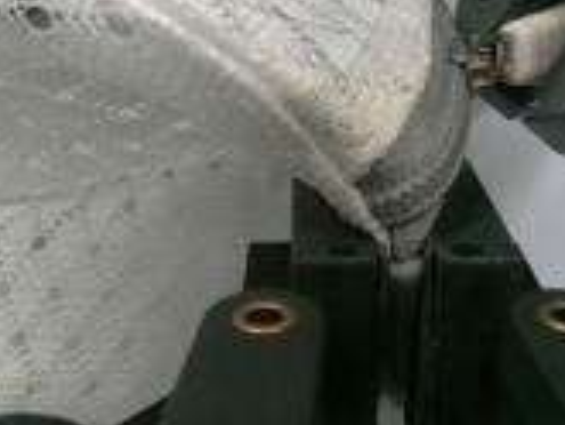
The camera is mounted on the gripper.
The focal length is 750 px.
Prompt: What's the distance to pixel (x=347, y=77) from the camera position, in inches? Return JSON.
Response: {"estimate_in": 3.5}

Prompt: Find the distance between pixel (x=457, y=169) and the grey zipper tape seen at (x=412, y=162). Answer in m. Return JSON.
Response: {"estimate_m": 0.008}

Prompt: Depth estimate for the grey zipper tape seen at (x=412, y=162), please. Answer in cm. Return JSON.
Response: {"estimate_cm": 9.5}

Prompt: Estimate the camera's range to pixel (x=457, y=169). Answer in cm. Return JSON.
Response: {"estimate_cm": 10.0}

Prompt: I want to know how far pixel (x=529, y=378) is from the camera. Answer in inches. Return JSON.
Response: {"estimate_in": 2.7}

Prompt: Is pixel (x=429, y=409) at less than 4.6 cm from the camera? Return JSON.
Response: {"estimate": false}

